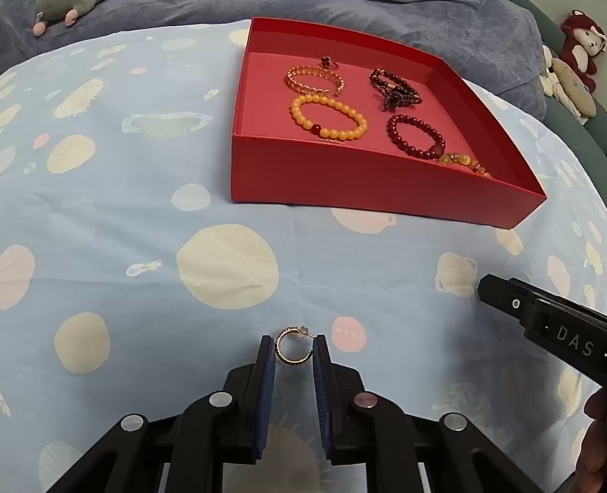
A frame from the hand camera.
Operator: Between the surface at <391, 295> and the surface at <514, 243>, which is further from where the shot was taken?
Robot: surface at <514, 243>
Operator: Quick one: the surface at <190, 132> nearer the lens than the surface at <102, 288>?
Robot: no
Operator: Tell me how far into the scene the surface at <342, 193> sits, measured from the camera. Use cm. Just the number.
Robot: 17.1
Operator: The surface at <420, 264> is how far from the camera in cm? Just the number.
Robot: 17.7
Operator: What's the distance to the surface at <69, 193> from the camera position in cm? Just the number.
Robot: 15.2
